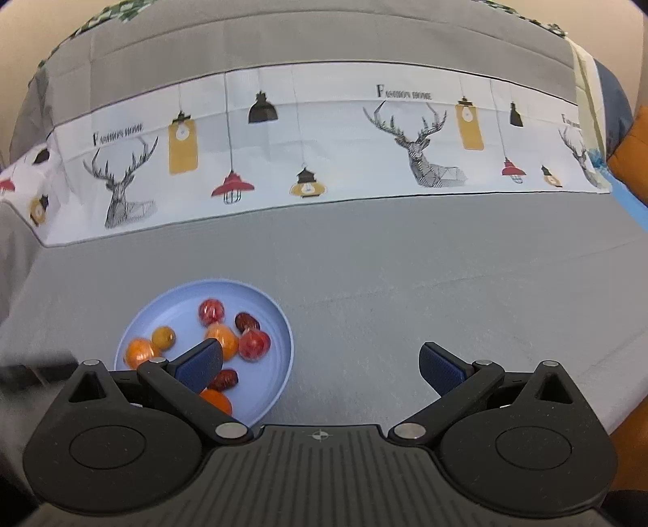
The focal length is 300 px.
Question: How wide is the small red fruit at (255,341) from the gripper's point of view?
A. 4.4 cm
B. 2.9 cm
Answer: B

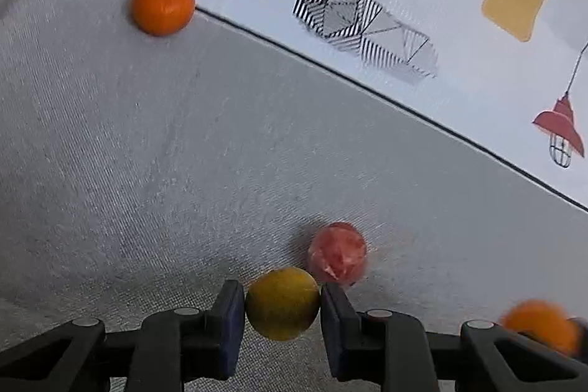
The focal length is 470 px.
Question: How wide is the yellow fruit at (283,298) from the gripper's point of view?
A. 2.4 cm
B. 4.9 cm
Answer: A

